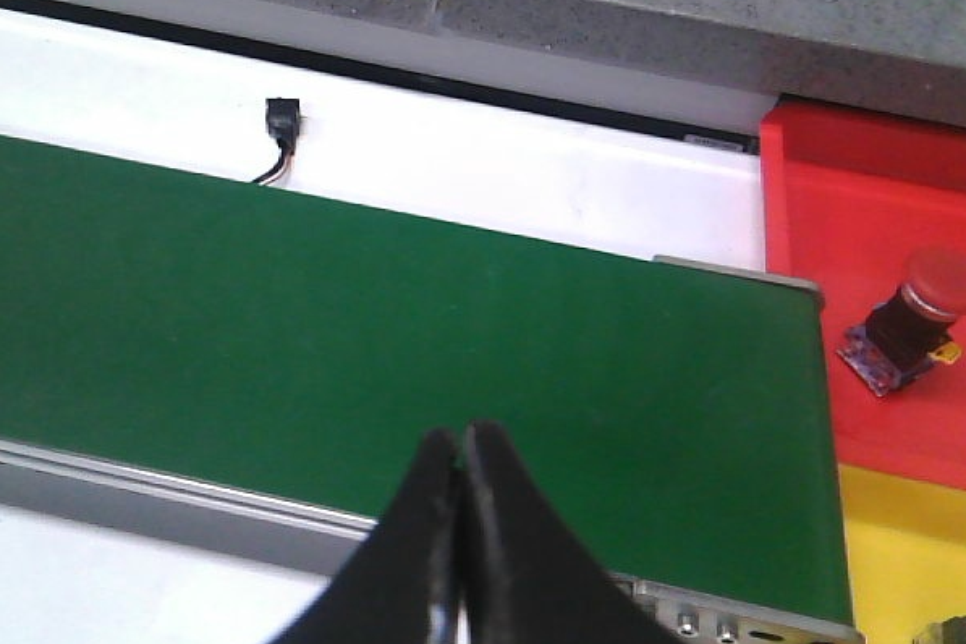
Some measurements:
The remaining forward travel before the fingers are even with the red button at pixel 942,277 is 24.6 centimetres.
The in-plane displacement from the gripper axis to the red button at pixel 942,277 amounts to 21.6 centimetres right and 6.0 centimetres down.
